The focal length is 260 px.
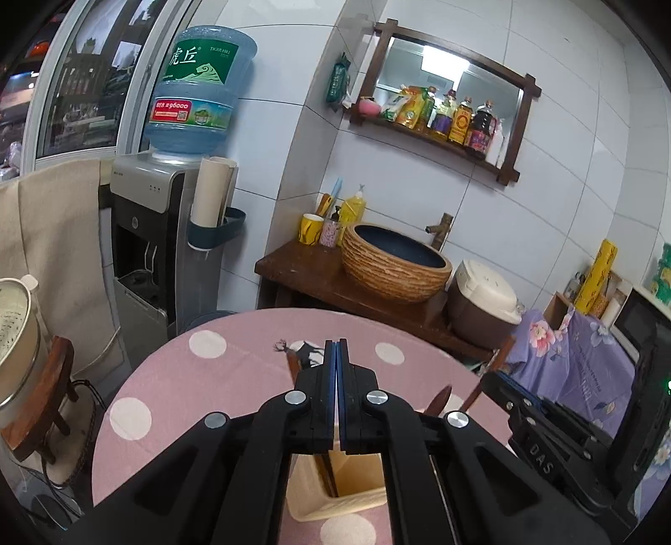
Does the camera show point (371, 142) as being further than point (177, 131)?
Yes

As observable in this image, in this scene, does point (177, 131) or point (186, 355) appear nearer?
point (186, 355)

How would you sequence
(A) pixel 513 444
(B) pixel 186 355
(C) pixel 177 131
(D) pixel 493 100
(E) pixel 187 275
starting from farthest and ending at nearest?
(D) pixel 493 100, (E) pixel 187 275, (C) pixel 177 131, (B) pixel 186 355, (A) pixel 513 444

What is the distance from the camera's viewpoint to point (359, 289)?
0.785 m

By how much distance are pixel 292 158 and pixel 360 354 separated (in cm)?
58.5

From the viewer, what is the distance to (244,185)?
0.734m

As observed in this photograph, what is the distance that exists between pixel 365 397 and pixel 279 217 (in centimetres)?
79.0

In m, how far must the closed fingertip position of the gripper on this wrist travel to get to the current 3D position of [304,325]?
0.432

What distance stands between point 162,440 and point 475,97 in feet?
4.531

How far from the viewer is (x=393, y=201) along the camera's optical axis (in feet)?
3.370

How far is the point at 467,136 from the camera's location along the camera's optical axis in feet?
2.522

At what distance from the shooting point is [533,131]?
731mm

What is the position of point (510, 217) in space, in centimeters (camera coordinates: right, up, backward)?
(76.5, 28.1, -91.6)

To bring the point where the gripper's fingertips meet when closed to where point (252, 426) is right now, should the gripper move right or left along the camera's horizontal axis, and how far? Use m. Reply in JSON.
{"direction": "left", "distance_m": 0.023}

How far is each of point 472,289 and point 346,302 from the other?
360 millimetres

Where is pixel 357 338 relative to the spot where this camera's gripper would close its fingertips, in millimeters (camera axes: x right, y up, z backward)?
(48, -94, -435)

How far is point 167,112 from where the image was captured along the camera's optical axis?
0.441 metres

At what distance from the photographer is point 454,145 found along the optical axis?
804 millimetres

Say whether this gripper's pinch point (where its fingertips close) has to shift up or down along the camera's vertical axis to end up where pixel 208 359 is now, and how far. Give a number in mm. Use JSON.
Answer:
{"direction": "down", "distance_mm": 97}

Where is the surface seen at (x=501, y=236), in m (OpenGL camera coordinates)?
(0.736, 0.200, -0.959)

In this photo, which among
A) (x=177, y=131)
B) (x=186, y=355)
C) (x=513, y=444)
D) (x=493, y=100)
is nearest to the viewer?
(x=513, y=444)

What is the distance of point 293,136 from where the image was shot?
0.644 metres

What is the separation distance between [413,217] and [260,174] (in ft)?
2.128

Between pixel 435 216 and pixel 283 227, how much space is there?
0.628 m

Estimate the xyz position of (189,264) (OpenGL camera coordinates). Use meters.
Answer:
(-0.431, 0.049, -0.670)

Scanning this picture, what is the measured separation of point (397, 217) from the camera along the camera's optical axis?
1.051m

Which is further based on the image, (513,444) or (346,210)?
(346,210)
